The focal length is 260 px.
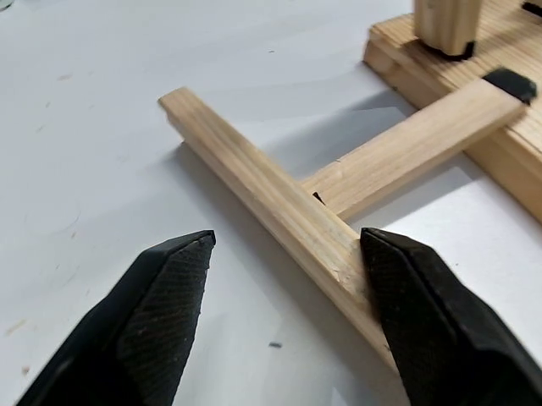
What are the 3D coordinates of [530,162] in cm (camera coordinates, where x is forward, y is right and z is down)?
(11.9, 11.7, -2.7)

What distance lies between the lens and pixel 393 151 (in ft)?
0.405

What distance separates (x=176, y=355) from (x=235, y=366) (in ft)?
0.135

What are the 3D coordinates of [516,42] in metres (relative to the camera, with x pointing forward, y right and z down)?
(0.156, 0.147, -0.110)

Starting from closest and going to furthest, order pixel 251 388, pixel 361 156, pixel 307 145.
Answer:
1. pixel 251 388
2. pixel 361 156
3. pixel 307 145

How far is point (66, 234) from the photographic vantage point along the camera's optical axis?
0.465 ft

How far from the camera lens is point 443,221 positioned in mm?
124

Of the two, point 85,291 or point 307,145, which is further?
point 307,145

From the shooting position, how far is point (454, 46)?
0.148 metres

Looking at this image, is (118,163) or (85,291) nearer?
(85,291)

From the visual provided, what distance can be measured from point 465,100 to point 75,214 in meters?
0.222

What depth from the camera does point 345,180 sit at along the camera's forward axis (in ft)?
0.391

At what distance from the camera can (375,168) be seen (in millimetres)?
120

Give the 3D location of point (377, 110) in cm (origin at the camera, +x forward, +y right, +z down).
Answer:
(16.8, 6.4, -7.1)

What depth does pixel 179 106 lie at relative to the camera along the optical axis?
0.154 metres

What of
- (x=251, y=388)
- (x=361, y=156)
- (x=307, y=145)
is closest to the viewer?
(x=251, y=388)

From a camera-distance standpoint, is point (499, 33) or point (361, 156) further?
point (499, 33)

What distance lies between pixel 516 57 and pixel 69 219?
276 millimetres

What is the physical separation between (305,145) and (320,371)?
0.120m

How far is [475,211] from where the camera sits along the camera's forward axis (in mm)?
125

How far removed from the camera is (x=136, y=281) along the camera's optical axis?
60 millimetres

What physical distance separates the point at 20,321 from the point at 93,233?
0.050 meters

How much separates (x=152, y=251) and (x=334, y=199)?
7.7 cm
